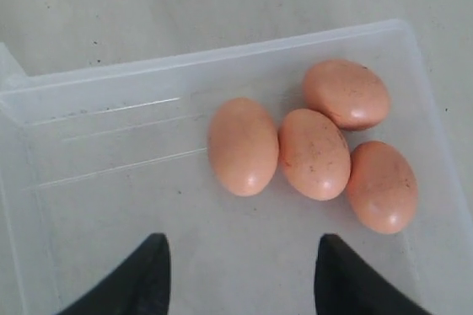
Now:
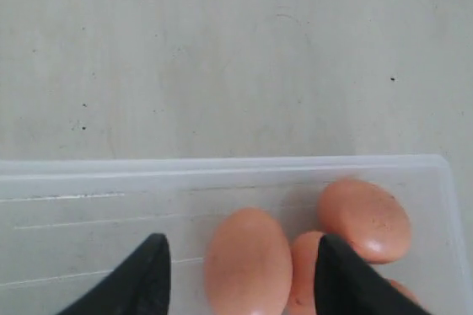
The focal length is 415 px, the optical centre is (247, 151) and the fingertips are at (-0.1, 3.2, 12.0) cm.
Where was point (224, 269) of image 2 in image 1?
[221, 147]
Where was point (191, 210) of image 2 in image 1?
[194, 111]
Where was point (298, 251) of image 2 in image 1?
[286, 126]
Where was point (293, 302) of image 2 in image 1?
[284, 165]
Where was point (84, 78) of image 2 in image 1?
[91, 21]
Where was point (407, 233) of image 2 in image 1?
[384, 97]
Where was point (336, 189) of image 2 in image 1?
[317, 70]
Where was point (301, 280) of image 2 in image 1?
[287, 146]
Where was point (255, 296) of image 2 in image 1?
[250, 163]
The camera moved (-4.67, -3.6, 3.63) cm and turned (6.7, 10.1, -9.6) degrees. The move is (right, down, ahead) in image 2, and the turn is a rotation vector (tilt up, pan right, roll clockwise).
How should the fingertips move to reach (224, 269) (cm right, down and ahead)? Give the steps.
In image 1: (221, 147)
Lens distortion: small
With the camera's turn undone = (221, 147) rotated by (-6.7, -10.1, 9.6) degrees = (143, 185)
Shift in y = 185 - 269 = -84 px
Pixels from centre = 185 - 151 = 34 px
Depth = (focal length * move down - pixels from centre * move ahead) / shift = (415 * (-3.6) - 34 * 3.63) / (-84) = (-1494 - 123.42) / (-84) = -1617.42 / (-84) = 19.3 cm
Right of the camera = (x - centre x) * depth / focal length = (224 - 247) * 19.3 / 415 = -1.1 cm
Down from the camera = (y - centre y) * depth / focal length = (269 - 151) * 19.3 / 415 = 5.5 cm
From the fingertips = (right, down, depth) - fingertips = (-1.1, 5.5, 19.3) - (-0.1, 3.2, 12.0) = (-1.0, 2.3, 7.3) cm
Between the fingers? no
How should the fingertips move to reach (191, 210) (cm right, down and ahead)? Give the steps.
In image 1: (194, 111)
Lens distortion: small
With the camera's turn undone = (194, 111) rotated by (-6.7, -10.1, 9.6) degrees = (122, 144)
Shift in x = 122 - 191 = -69 px
Pixels from centre = 122 - 247 = -125 px
Depth = (focal length * move right - pixels from centre * move ahead) / shift = (415 * (-4.67) - (-125) * 3.63) / (-69) = (-1938.05 - (-453.75)) / (-69) = -1484.3 / (-69) = 21.5 cm
Right of the camera = (x - centre x) * depth / focal length = (191 - 247) * 21.5 / 415 = -2.9 cm
Down from the camera = (y - centre y) * depth / focal length = (210 - 151) * 21.5 / 415 = 3.1 cm
From the fingertips = (right, down, depth) - fingertips = (-2.9, 3.1, 21.5) - (-0.1, 3.2, 12.0) = (-2.8, -0.1, 9.5) cm
Between the fingers? no
